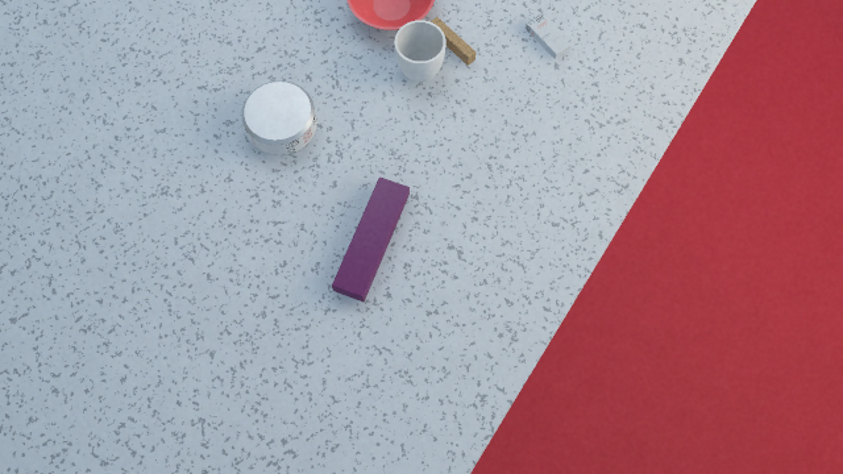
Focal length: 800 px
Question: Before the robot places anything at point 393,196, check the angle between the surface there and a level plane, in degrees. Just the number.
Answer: 0

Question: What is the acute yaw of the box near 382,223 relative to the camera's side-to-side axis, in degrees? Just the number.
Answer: 69

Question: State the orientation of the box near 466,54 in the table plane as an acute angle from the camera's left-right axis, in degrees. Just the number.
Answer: 47

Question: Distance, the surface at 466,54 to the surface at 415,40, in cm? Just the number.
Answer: 7

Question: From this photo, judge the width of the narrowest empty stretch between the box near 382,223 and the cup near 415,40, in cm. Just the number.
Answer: 14

